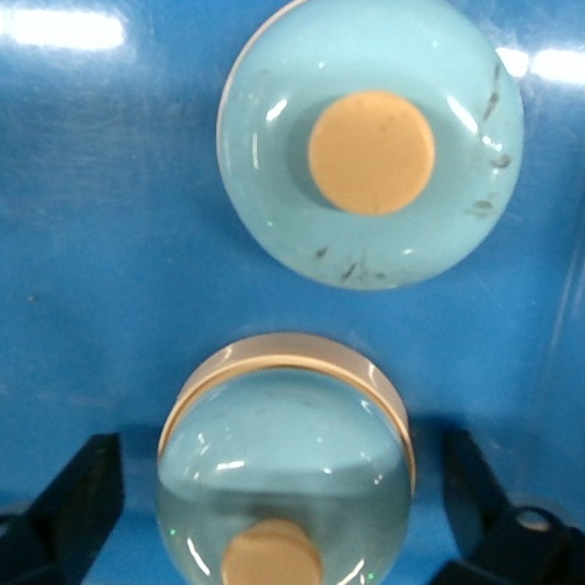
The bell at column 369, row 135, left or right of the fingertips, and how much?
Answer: Relative to the jaws, the side-to-side position of the bell at column 369, row 135 is 1.8 centimetres right.
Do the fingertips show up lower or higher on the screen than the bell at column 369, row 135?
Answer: In the image, the fingertips appear lower than the bell at column 369, row 135.
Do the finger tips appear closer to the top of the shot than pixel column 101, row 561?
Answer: Yes.
